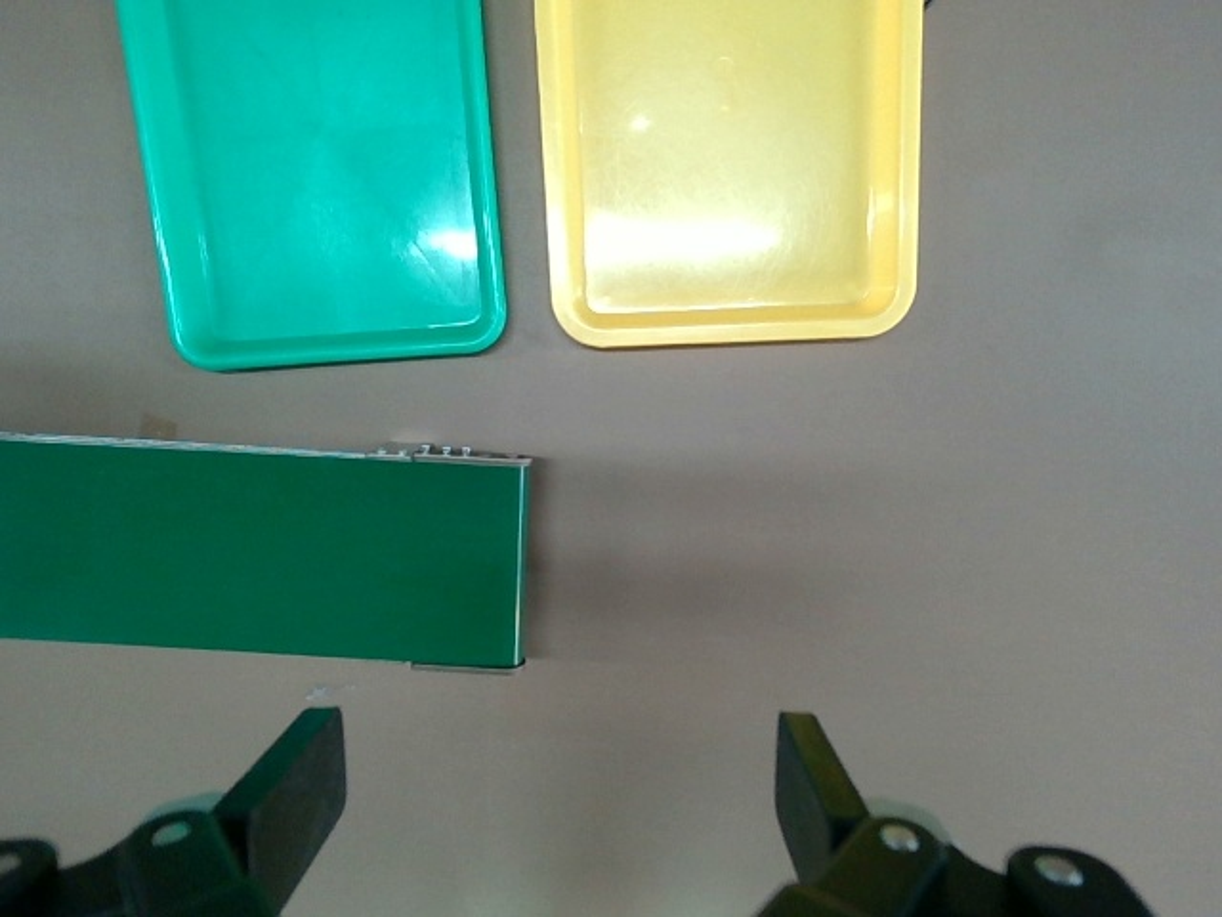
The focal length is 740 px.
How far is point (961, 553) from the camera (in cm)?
59.0
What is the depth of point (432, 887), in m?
0.65
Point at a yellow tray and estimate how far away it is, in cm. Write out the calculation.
Pixel: (732, 142)
Edges: (545, 173), (917, 173)
Size in pixels = 917 − 545 = 372 px
Physical size ≈ 26.5 cm
Distance = focal length × physical size ÷ size in pixels = 740 × 26.5 ÷ 372 = 52.7 cm
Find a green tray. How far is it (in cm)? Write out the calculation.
Pixel: (316, 132)
Edges: (149, 188), (492, 160)
Size in pixels = √((492 − 149)² + (188 − 160)²) = 344 px
Physical size ≈ 25.0 cm
Distance = focal length × physical size ÷ size in pixels = 740 × 25.0 ÷ 344 = 53.8 cm
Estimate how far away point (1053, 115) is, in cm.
53.4
